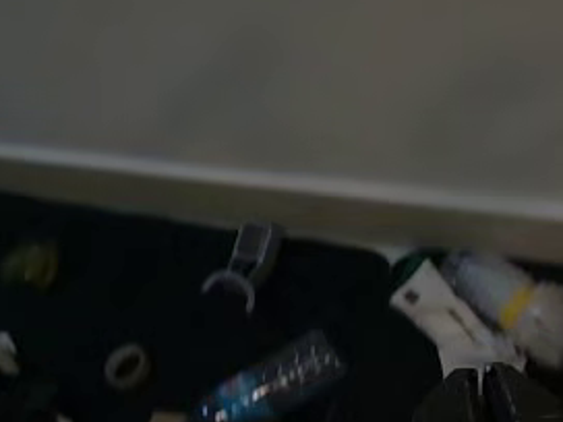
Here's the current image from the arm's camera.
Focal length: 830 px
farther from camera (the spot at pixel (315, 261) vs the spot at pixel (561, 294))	spot at pixel (315, 261)
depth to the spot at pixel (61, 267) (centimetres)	101.5
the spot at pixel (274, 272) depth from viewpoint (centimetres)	90.8
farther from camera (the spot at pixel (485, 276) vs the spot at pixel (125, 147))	spot at pixel (125, 147)
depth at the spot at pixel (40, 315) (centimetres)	98.1
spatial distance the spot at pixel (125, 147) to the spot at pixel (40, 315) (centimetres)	21.0
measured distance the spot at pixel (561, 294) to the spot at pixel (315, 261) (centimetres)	27.5
